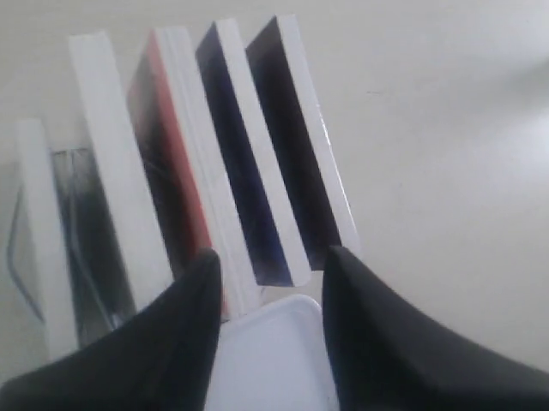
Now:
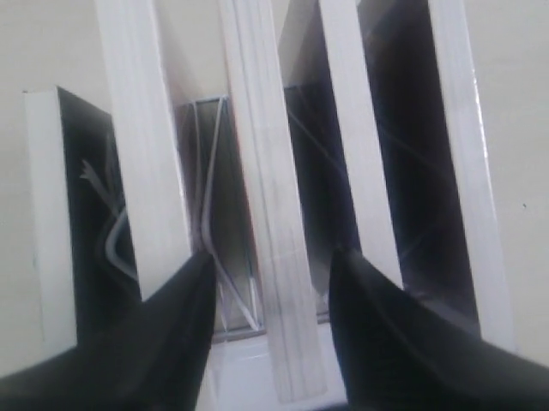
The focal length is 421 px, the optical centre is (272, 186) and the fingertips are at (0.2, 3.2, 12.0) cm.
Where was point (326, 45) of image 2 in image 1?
[231, 83]
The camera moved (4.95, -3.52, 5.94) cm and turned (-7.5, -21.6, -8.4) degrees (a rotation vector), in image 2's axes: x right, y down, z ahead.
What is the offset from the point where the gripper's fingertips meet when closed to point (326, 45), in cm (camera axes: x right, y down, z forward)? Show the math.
In image 1: (231, 83)
Lens distortion: small
Without the rotation = (231, 83) rotated by (7.5, 21.6, 8.4) degrees = (416, 23)
Shift in x = 416 - 326 = 90 px
Pixels from centre = 416 - 272 = 144 px
Depth = (focal length × move right - pixels from centre × move ahead) / shift = (421 × 4.95 - 144 × 5.94) / 90 = (2083.95 - 855.36) / 90 = 1228.59 / 90 = 13.7 cm
Right of the camera = (x - centre x) × depth / focal length = (326 - 272) × 13.7 / 421 = 1.8 cm
Down from the camera = (y - centre y) × depth / focal length = (45 - 186) × 13.7 / 421 = -4.6 cm
From the fingertips = (right, down, depth) - fingertips = (1.8, -4.6, 13.7) - (0.2, 3.2, 12.0) = (1.6, -7.8, 1.7) cm
Would the fingertips close on that exact spot? no
